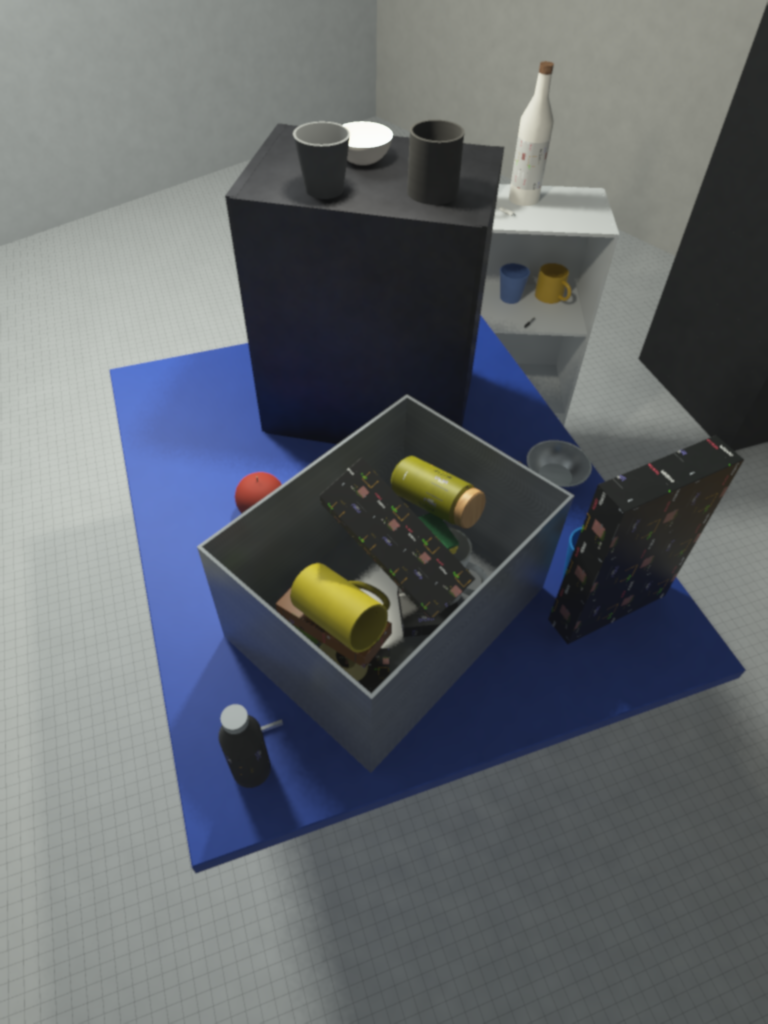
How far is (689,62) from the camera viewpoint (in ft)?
9.14

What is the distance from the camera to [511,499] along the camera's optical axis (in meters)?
1.04

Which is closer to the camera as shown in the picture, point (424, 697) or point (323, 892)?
point (424, 697)

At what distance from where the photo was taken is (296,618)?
0.96 m

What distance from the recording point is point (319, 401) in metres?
1.25

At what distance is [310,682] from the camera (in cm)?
88.3

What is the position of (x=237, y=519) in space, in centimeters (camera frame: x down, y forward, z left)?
(1.0, 91.7, 19.0)

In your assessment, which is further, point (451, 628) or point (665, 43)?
point (665, 43)

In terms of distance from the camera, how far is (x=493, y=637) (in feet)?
3.43

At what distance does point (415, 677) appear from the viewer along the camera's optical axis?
84.5 cm

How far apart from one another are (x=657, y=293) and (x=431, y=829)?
2441 millimetres

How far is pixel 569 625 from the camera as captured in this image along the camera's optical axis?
3.379ft

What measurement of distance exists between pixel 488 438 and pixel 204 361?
2.007 ft

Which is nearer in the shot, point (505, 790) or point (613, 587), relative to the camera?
point (613, 587)

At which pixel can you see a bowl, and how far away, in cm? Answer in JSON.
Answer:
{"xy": [367, 138], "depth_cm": 108.5}

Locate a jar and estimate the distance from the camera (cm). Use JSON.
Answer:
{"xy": [438, 492], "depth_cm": 96.2}

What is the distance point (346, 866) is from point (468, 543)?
940 mm

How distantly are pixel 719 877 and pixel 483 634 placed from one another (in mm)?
1048

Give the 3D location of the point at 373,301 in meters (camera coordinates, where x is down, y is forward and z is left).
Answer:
(-0.319, 1.071, 0.016)
